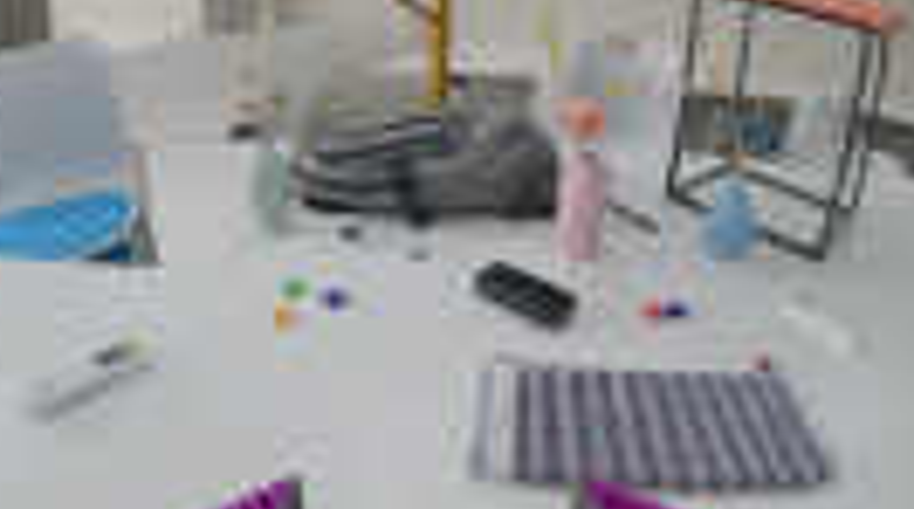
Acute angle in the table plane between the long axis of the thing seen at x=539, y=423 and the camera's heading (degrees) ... 85
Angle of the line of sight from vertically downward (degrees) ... 63
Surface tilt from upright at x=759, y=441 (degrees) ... 88
